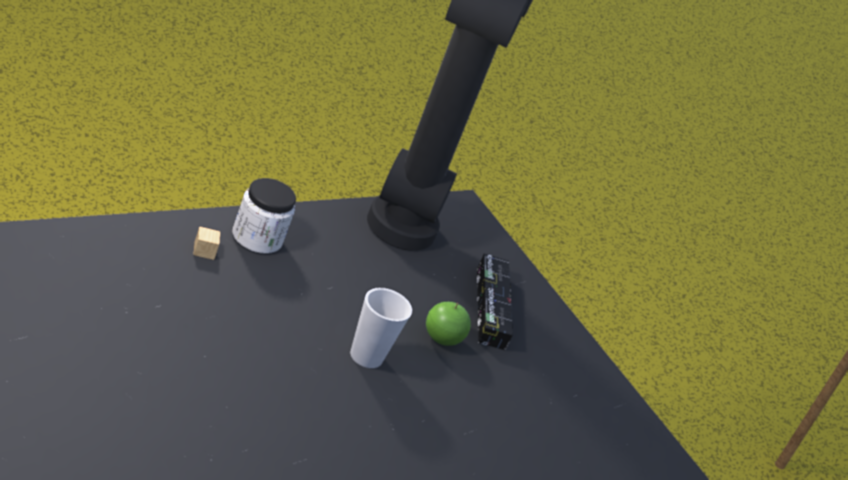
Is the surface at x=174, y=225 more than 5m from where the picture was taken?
no
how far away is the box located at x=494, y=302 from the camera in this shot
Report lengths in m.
2.76m from the camera.
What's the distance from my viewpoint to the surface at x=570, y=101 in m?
5.54m, roughly.
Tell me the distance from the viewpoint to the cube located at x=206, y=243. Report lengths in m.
It's 2.63m away.
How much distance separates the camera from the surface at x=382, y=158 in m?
About 4.87m.
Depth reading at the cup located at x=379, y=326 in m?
Estimated at 2.51m.
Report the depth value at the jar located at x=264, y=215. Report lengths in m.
Somewhere near 2.66m.
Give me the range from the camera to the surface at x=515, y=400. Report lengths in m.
Depth: 2.63m.
